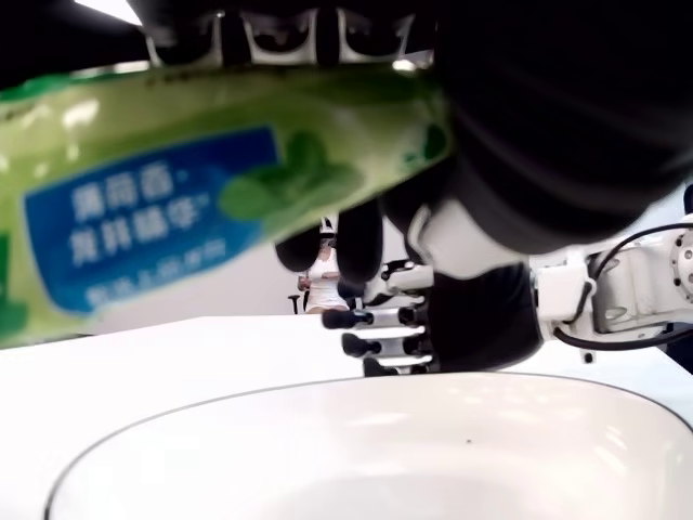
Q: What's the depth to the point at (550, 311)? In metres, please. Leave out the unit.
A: 0.188
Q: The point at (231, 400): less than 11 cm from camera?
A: No
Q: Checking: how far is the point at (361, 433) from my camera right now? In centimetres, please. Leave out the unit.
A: 17.2
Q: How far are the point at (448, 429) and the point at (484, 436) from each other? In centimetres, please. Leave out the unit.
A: 1.5
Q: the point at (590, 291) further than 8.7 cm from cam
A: Yes
